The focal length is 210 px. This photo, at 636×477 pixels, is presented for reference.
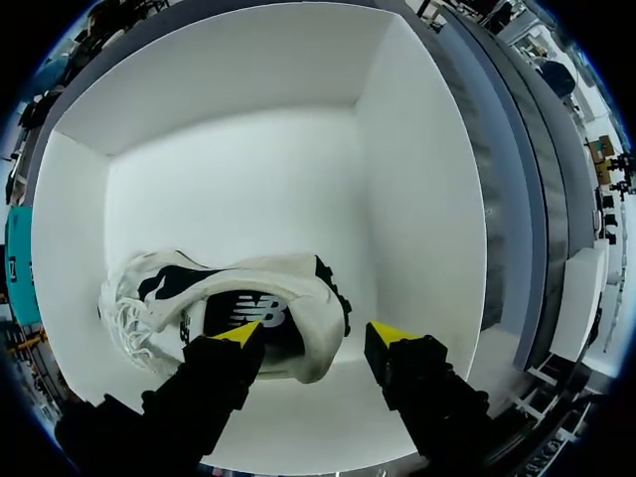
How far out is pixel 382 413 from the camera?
0.395 ft

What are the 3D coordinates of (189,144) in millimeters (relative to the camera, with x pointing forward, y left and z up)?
(197, 151, 118)

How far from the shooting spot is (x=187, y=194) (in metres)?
0.20

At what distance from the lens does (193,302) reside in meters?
0.11

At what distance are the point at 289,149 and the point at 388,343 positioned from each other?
0.20 meters

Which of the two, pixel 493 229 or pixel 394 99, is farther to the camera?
pixel 493 229

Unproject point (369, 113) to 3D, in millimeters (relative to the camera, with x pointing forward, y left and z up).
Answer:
(178, -53, 131)

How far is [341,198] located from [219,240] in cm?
13.3

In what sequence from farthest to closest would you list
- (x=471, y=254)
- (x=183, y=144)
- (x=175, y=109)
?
(x=183, y=144) → (x=175, y=109) → (x=471, y=254)

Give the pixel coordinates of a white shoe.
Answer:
[287, 273]

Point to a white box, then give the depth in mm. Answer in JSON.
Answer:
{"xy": [249, 69], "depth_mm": 131}

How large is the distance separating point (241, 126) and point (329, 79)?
0.360ft

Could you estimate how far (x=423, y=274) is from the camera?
12.6 centimetres

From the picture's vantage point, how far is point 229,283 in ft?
0.40

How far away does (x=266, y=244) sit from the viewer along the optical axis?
20.3 centimetres

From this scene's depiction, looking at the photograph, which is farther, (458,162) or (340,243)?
(340,243)

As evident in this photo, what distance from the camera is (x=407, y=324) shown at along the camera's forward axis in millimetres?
147

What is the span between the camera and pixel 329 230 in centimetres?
20.7

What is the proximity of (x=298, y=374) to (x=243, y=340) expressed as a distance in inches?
1.68
